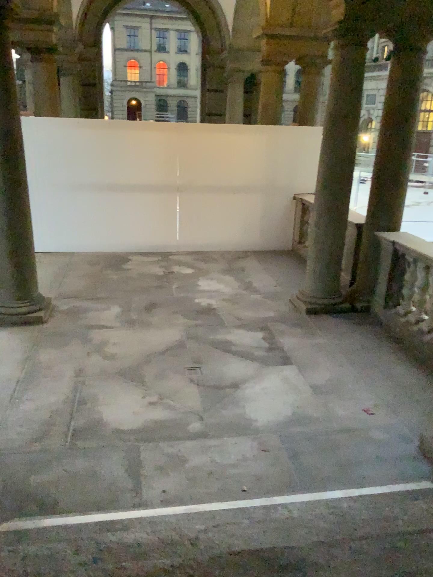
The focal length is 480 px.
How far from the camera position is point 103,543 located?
2.24 m

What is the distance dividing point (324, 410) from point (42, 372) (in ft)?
7.98

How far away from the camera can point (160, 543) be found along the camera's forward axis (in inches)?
88.1

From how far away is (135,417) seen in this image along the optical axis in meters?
3.65

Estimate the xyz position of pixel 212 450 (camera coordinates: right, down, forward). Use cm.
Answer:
(-2, 117, 331)

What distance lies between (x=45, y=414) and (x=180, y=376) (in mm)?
1184

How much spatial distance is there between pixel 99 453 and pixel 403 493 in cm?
192

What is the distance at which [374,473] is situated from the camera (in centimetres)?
310

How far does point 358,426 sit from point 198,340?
1902 millimetres

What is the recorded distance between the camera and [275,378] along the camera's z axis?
4.28 metres

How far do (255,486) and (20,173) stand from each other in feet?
12.5

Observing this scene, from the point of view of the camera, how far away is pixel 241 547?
2.14 metres

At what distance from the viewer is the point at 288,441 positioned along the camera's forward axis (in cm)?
343

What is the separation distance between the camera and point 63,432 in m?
3.43

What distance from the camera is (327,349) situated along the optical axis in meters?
4.84

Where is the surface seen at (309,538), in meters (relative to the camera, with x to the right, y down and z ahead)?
(0.42, 1.16, 2.17)

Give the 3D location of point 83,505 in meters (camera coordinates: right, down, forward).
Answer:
(-0.77, 1.29, 2.77)
